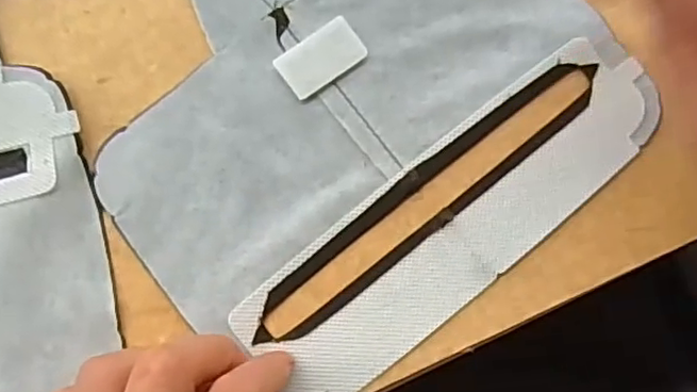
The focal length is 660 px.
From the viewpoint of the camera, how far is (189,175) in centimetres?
24.9

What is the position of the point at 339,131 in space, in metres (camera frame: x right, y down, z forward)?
(-0.003, -0.025, 0.252)

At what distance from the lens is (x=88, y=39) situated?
256 millimetres

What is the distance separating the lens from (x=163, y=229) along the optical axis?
24.5 centimetres

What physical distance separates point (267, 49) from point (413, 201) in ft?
0.27

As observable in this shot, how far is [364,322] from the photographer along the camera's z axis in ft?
0.80

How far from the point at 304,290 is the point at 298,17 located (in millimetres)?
104

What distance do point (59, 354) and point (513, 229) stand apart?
0.561 ft

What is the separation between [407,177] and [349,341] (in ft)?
0.21

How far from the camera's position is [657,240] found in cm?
24.8

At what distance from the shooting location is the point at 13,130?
243 millimetres

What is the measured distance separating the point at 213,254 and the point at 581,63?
162 millimetres

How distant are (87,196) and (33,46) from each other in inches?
2.45

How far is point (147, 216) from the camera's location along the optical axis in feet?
0.81

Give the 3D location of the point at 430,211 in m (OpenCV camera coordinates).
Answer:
(0.032, 0.006, 0.250)

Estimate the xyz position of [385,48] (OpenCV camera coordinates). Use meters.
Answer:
(0.015, -0.057, 0.256)

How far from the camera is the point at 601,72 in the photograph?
0.26m

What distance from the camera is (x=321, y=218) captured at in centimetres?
24.5
